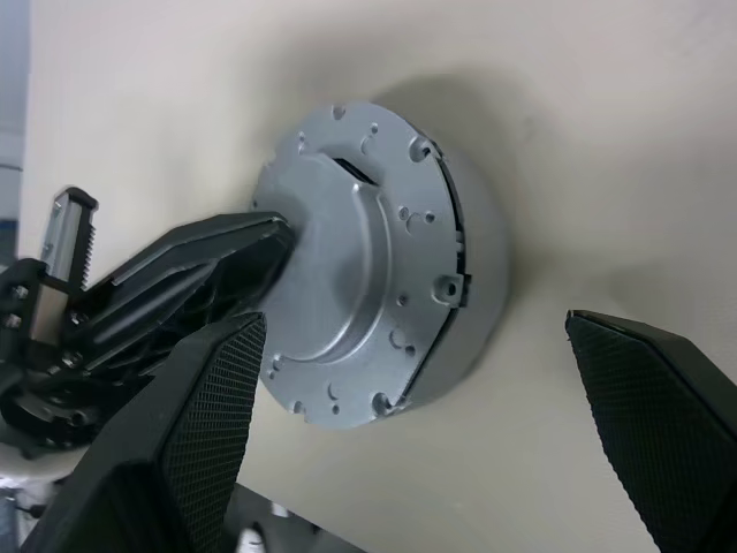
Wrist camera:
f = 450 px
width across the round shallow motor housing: 6.3 centimetres
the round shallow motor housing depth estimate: 11.9 centimetres
